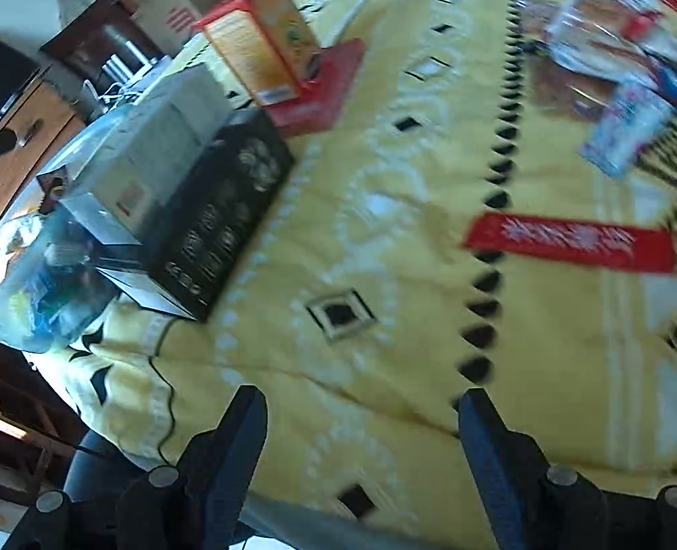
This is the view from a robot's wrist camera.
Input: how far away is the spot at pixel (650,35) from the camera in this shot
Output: It's about 25.1 cm away.
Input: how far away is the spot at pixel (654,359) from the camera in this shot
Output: It's about 15.2 cm away.
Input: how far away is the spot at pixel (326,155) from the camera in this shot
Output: It's about 37.8 cm away.
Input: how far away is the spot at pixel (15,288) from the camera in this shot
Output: It's about 35.3 cm away.
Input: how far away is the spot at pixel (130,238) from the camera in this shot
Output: It's about 29.7 cm away.
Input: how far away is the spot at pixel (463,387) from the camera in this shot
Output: It's about 19.6 cm away.
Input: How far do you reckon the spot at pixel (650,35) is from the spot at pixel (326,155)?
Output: That's roughly 33.8 cm.
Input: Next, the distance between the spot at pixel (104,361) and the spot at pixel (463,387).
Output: Around 33.8 cm.
